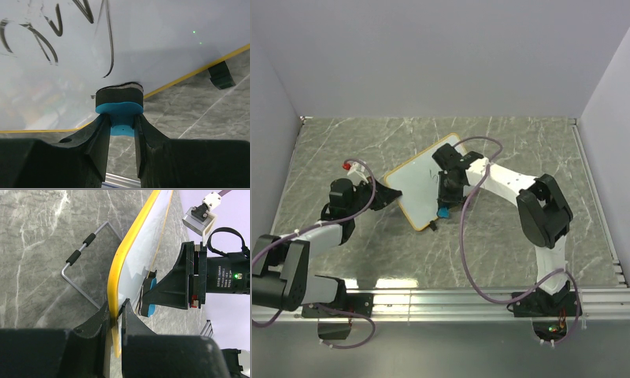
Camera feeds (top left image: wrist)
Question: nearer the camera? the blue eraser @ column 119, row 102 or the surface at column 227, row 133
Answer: The closer one is the blue eraser @ column 119, row 102.

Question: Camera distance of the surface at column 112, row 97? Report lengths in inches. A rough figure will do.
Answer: Maybe 5 inches.

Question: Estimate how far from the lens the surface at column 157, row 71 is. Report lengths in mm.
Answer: Maybe 135 millimetres.

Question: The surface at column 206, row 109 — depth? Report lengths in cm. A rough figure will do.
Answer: That's 17 centimetres.

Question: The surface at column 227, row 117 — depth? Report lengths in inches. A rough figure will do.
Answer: About 7 inches from the camera.

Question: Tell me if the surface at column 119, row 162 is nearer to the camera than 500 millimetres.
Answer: Yes.

